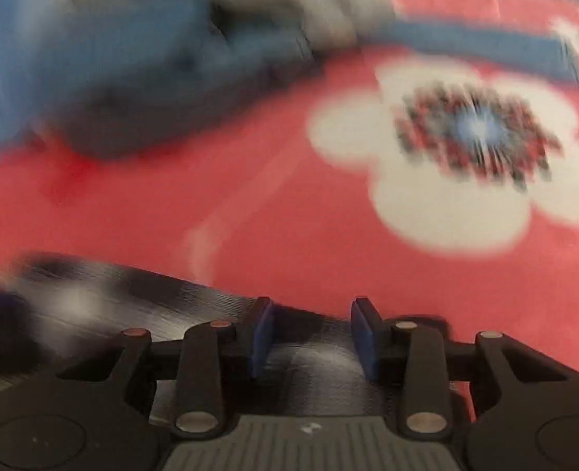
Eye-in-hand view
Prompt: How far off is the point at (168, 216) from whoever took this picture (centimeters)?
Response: 24.6 cm

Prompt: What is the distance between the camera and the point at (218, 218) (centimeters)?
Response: 23.8 cm

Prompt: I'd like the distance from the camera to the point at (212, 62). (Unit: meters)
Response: 0.322 m

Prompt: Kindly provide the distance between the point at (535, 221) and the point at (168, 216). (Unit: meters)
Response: 0.231 m

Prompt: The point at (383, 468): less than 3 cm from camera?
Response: no

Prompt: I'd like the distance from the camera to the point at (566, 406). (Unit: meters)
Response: 0.053 m

